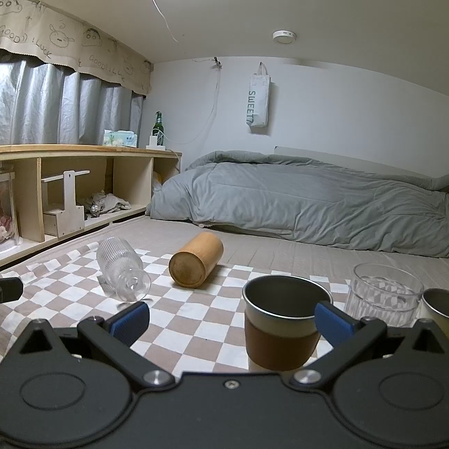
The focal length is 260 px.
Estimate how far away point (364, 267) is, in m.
0.250
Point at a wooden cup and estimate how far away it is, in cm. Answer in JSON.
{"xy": [194, 261], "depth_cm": 43.6}
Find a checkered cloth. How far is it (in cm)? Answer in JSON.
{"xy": [194, 331], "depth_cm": 33.2}
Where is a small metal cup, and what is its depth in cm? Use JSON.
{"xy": [448, 303], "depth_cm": 22.9}
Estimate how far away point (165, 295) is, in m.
0.415
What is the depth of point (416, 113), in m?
1.162
